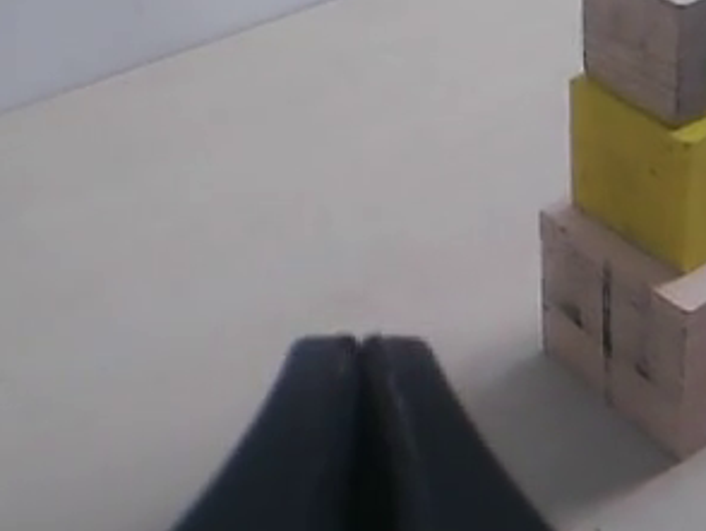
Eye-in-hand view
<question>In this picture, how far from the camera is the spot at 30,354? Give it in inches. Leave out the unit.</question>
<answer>22.1</answer>
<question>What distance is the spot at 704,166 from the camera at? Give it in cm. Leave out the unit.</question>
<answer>41.4</answer>
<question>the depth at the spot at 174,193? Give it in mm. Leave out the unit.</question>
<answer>646</answer>
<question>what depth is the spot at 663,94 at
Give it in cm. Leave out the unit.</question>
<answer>40.4</answer>
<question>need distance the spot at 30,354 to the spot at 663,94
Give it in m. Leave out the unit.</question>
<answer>0.317</answer>
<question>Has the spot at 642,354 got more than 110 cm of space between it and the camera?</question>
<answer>no</answer>
